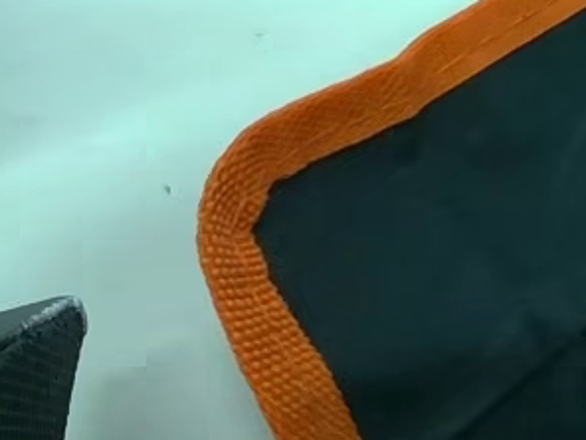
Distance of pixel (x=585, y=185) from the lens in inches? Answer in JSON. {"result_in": 5.1}
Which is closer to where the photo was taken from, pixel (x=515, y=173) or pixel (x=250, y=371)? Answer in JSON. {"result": "pixel (x=250, y=371)"}
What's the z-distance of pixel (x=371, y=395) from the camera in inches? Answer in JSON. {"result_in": 4.2}
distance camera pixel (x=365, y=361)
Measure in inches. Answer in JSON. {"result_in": 4.3}
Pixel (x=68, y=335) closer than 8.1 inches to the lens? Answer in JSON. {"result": true}
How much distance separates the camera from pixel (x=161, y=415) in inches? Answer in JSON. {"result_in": 4.3}
